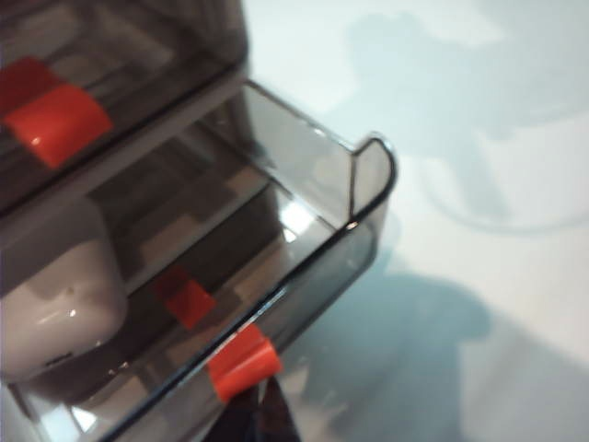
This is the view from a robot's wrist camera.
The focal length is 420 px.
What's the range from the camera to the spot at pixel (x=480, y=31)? 295mm
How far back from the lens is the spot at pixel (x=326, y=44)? 302mm
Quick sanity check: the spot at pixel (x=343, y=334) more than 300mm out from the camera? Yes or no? no
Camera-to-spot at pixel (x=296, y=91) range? 277mm
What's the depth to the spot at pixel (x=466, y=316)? 184mm
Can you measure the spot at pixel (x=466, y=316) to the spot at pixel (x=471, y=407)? 37mm
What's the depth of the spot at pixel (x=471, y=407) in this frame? 164mm
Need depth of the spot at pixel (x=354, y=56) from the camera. 292mm
